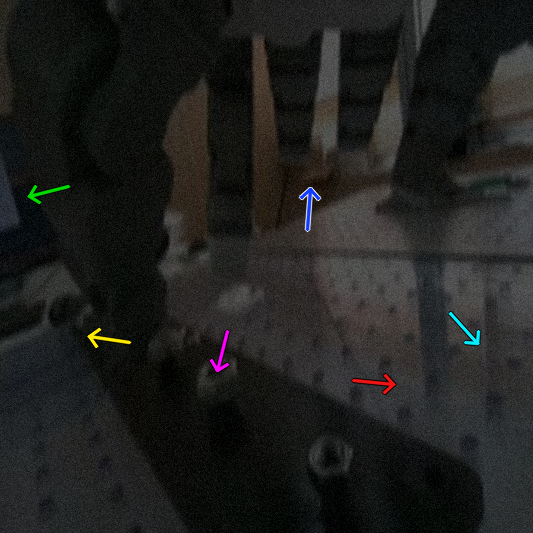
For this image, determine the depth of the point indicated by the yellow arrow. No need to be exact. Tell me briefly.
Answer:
About 0.31 metres.
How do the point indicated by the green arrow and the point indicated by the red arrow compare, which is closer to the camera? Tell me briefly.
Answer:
Looks like the point indicated by the red arrow.
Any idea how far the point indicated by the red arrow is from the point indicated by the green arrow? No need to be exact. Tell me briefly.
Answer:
About 1.06 metres apart.
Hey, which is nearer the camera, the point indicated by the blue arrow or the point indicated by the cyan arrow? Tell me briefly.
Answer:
The point indicated by the cyan arrow.
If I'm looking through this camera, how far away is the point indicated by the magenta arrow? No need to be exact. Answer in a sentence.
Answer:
It's about 0.15 metres away.
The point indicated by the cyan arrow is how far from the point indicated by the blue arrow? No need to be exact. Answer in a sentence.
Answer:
My estimate is 3.21 metres.
